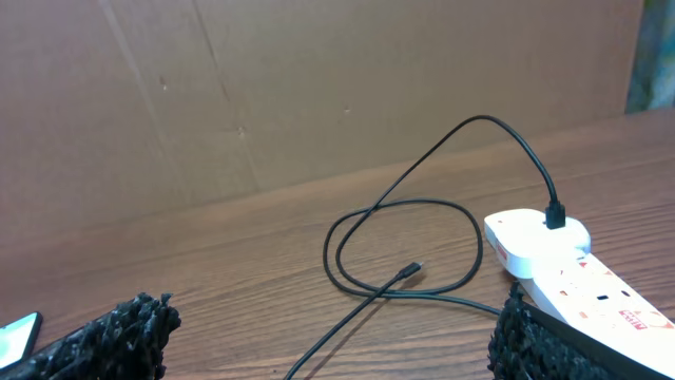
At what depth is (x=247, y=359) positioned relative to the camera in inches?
12.31

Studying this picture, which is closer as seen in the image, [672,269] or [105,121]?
[672,269]

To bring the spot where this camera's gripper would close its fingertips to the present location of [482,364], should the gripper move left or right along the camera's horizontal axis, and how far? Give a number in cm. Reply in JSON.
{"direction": "right", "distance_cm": 11.3}

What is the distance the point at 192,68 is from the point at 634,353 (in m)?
0.63

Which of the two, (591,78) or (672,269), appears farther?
(591,78)

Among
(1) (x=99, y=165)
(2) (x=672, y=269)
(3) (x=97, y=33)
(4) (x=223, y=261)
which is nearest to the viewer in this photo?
(2) (x=672, y=269)

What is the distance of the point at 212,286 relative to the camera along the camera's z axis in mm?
422

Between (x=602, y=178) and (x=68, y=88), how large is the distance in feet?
2.71

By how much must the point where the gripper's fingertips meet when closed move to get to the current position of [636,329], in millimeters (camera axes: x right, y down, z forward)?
(204, 61, 135)

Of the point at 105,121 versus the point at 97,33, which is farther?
the point at 105,121

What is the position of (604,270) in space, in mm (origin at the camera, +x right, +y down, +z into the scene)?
(226, 69, 283)

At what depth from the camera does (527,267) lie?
0.28m

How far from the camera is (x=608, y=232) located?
349 mm

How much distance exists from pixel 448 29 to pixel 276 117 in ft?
1.03

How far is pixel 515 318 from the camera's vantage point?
8.7 centimetres

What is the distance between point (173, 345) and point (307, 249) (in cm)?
18.2

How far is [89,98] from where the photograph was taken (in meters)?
0.58

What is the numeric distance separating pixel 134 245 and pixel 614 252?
655 millimetres

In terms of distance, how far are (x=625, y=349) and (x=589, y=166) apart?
0.33m

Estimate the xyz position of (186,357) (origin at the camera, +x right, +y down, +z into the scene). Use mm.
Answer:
(-145, 165, 331)

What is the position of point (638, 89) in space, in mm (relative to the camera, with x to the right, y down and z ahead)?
(516, -168, 575)

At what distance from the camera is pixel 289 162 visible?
2.072 ft

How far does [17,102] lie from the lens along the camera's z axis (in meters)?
0.59

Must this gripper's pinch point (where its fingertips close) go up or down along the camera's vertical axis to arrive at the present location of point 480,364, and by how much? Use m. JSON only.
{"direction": "down", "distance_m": 0.100}

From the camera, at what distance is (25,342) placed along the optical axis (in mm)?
392

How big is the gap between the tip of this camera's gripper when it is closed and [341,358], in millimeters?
226

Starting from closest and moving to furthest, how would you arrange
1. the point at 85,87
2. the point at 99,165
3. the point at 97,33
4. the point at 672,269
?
the point at 672,269
the point at 97,33
the point at 85,87
the point at 99,165
